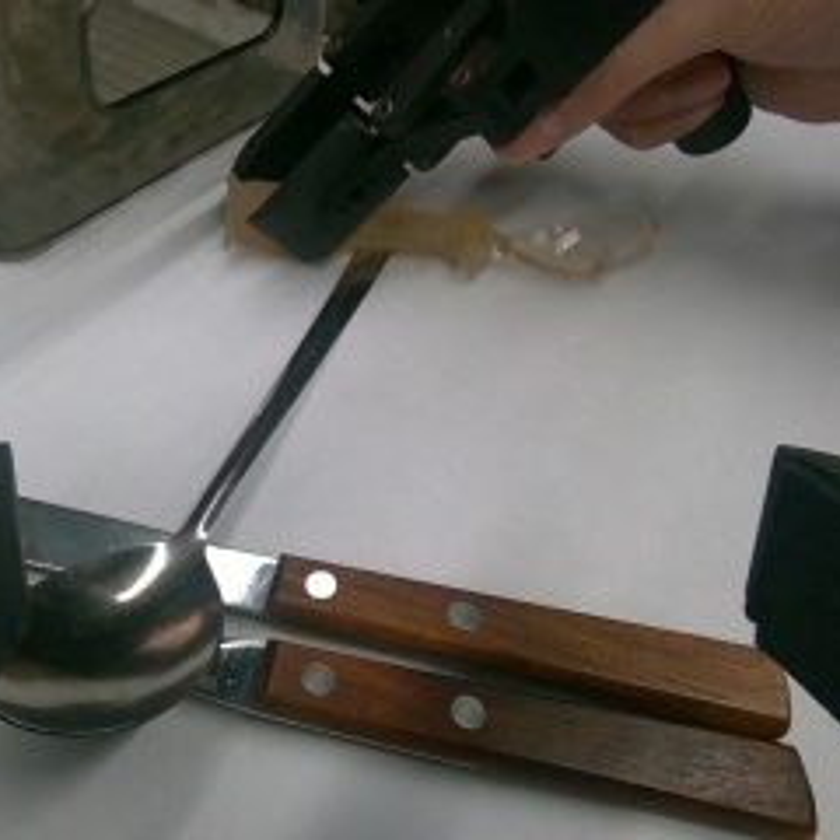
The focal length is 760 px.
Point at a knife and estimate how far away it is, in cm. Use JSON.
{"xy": [719, 778], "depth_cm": 12.9}
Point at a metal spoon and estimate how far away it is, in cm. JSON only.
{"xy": [117, 652], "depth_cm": 11.7}
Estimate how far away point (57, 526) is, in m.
0.154
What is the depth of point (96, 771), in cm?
12.9
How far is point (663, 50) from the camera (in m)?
0.189
